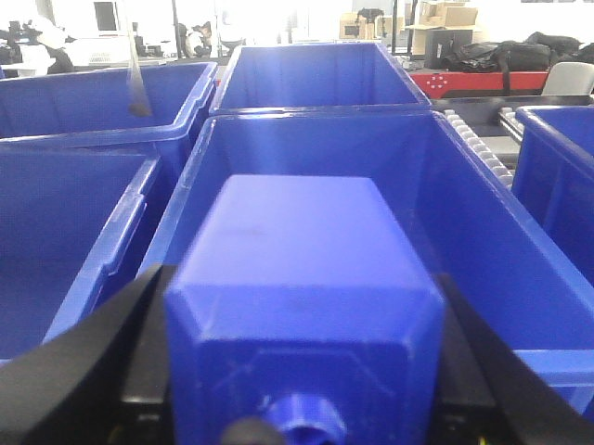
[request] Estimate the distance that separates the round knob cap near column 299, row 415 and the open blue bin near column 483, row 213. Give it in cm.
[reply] 47.6 centimetres
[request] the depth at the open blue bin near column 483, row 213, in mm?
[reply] 494 millimetres
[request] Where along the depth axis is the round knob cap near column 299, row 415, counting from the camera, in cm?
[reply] 6.7 centimetres
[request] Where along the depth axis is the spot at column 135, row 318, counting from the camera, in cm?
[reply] 9.0 centimetres
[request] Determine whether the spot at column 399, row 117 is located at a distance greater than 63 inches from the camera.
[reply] No
